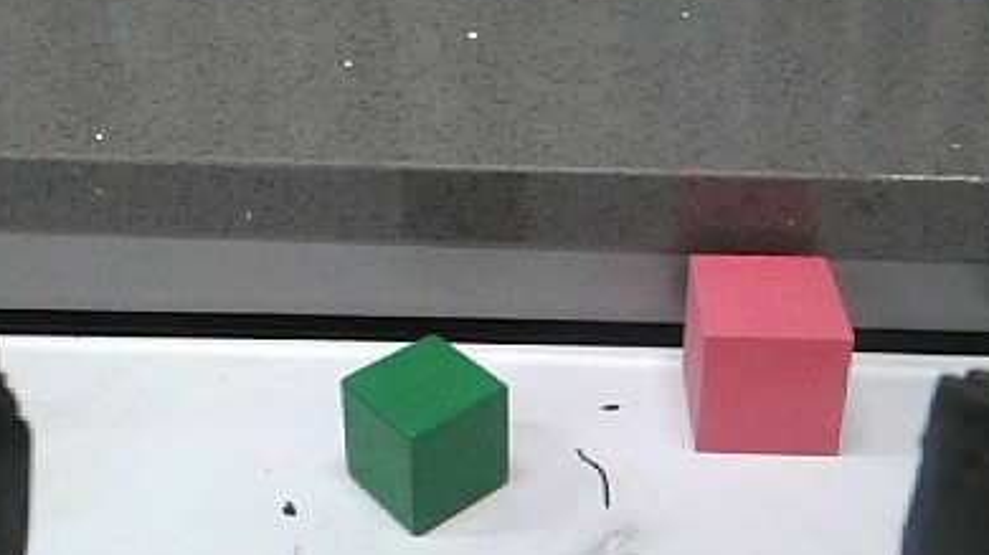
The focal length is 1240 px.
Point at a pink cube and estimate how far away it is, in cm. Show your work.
Location: (764, 330)
Endpoints: (769, 257), (769, 452)
Size in the image = 452 - 257 = 195 px
Real size ≈ 8.1 cm
Depth = focal length * real size / size in the image = 1240 * 8.1 / 195 = 51.5 cm
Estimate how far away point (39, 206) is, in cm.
57.0
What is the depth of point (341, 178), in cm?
55.4
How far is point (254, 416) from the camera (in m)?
0.545
